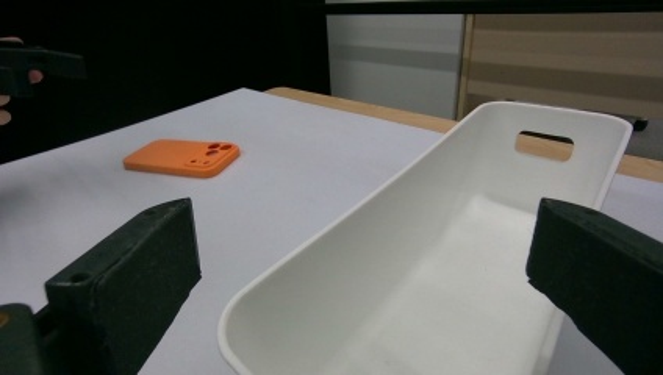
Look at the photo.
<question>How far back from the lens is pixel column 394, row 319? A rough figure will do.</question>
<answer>~221 millimetres</answer>
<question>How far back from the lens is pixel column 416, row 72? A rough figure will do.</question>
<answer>~1536 millimetres</answer>
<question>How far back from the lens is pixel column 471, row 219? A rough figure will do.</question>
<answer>~298 millimetres</answer>
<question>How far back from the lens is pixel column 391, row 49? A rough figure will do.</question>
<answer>~1558 millimetres</answer>
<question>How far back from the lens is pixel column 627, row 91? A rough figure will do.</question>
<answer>~1093 millimetres</answer>
